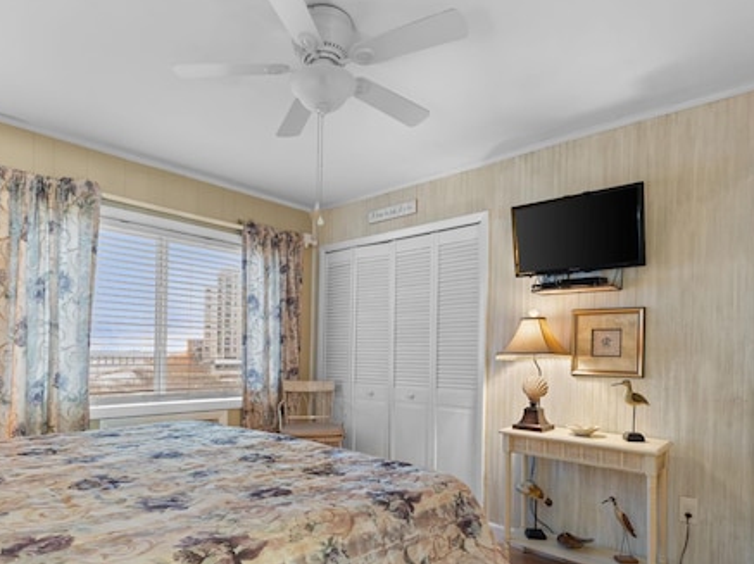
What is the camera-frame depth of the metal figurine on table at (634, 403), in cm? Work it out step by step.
Edge pixels: (628, 379), (640, 442)
Real size across the view: about 35.3 cm
Size in the image = sqrt((640 - 628)^2 + (442 - 379)^2) = 64 px
Focal length: about 490 px
Depth = focal length * real size / size in the image = 490 * 35.3 / 64 = 270.3 cm
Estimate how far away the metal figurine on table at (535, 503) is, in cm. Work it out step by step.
Edge pixels: (532, 480), (542, 540)
Real size across the view: about 38.6 cm
Size in the image = sqrt((542 - 532)^2 + (540 - 480)^2) = 61 px
Depth = focal length * real size / size in the image = 490 * 38.6 / 61 = 310.1 cm
